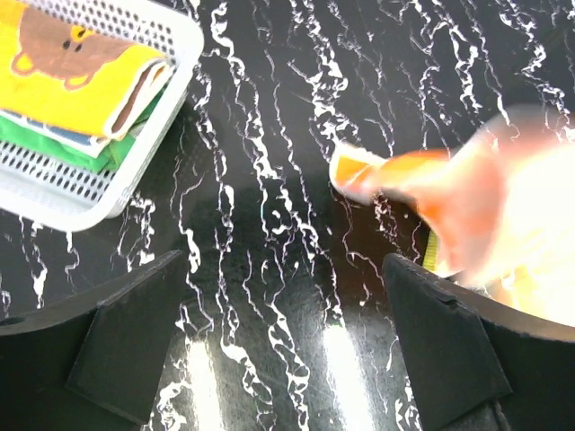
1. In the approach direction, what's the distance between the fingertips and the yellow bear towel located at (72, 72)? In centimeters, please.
30.1 centimeters
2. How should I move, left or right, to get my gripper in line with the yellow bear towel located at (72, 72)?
left
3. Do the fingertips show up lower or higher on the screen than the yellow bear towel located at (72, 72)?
lower
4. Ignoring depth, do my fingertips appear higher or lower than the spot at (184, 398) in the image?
higher
